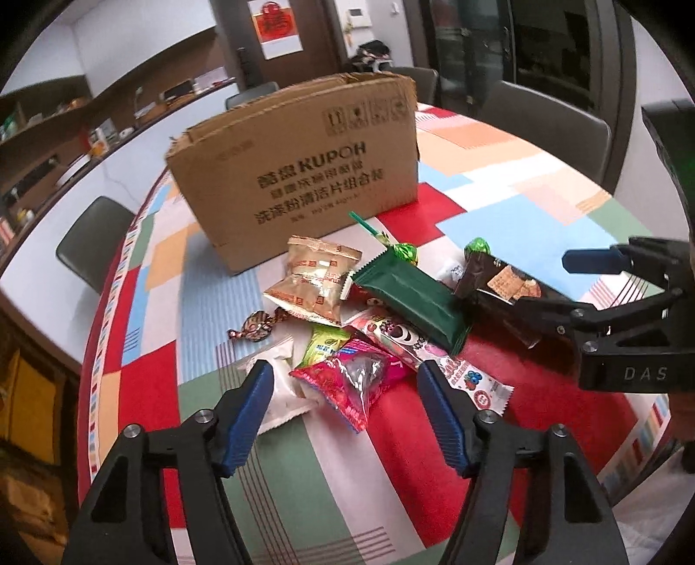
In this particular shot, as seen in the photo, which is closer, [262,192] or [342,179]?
[262,192]

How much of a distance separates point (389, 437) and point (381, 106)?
0.869 feet

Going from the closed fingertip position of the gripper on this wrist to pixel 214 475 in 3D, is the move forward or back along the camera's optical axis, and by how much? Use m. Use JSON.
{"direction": "back", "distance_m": 0.079}

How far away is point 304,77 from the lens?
5.896 ft

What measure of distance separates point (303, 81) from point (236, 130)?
2.469 m

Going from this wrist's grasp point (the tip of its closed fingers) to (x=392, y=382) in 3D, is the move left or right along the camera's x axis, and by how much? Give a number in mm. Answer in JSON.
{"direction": "right", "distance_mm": 33}

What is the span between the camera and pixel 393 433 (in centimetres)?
15.5

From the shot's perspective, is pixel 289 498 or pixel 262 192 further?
pixel 262 192

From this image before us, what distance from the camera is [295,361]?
0.202 meters

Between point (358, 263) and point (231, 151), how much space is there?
15.4 cm

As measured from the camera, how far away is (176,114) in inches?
50.70

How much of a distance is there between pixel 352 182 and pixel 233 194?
114mm

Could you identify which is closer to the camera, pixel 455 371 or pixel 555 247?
pixel 455 371

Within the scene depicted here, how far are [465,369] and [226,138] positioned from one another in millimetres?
246

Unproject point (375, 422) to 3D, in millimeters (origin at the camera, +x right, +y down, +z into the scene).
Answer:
(20, 84, 162)

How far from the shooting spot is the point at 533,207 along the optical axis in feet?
0.861

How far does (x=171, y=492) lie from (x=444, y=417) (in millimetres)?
222

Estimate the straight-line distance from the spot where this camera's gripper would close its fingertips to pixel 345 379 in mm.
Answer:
24

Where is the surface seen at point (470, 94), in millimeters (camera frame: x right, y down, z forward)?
(827, -1319, 1234)

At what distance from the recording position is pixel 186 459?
0.052 meters

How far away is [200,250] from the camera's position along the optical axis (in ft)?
1.089

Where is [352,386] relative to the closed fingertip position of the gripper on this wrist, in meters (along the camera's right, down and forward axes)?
(0.005, 0.017, 0.018)

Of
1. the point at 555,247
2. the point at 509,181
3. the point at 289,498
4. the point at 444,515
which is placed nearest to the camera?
the point at 444,515

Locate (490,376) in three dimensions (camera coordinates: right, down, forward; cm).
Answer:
(10.2, 5.6, 16.0)

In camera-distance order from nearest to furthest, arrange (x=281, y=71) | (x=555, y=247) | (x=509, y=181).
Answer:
(x=555, y=247) → (x=509, y=181) → (x=281, y=71)

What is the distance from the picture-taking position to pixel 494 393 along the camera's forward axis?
145 millimetres

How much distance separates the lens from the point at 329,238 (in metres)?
0.285
